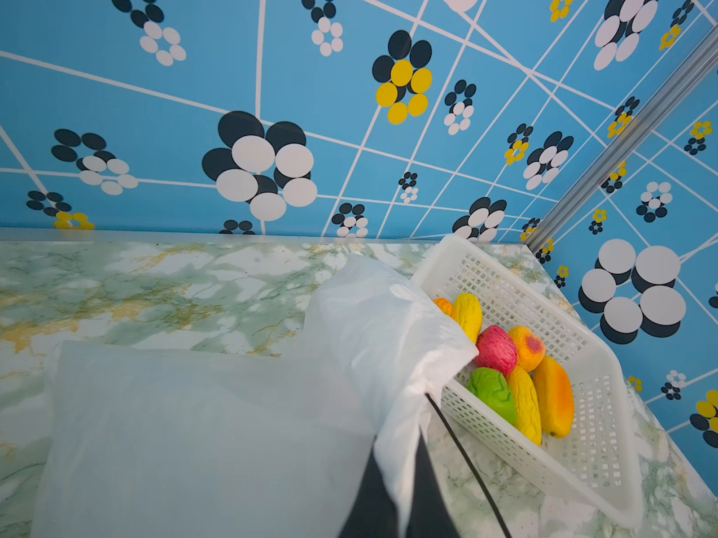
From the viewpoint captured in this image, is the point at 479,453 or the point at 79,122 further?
the point at 479,453

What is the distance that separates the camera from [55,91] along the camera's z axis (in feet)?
1.123

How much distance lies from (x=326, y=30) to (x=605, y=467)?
0.616 metres

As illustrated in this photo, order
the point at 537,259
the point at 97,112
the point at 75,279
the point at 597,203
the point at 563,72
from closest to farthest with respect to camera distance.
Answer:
the point at 97,112 → the point at 75,279 → the point at 563,72 → the point at 597,203 → the point at 537,259

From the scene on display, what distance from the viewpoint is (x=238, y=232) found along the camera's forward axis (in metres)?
0.536

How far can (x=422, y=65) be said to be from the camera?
404 mm

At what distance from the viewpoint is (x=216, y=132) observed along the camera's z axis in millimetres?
409

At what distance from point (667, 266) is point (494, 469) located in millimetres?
555

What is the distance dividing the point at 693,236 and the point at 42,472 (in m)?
0.981

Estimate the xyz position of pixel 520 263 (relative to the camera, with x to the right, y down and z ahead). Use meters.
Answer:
(0.416, -0.014, 0.723)

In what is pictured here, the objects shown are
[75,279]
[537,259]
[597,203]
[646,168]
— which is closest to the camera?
[75,279]

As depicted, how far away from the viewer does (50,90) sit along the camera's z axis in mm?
341

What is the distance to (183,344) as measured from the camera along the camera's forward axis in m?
0.388

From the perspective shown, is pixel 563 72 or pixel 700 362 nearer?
pixel 563 72

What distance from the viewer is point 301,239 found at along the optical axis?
21.95 inches

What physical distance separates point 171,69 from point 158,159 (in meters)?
0.113

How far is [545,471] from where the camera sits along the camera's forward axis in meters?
0.349

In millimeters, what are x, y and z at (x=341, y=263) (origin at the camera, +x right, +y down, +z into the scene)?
(-26, -11, 541)

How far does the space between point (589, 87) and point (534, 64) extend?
0.157m

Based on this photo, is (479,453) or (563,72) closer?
(479,453)

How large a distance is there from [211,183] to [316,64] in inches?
8.58

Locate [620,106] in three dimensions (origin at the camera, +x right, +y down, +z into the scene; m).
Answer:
(0.542, -0.315, 0.543)

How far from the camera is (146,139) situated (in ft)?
1.300
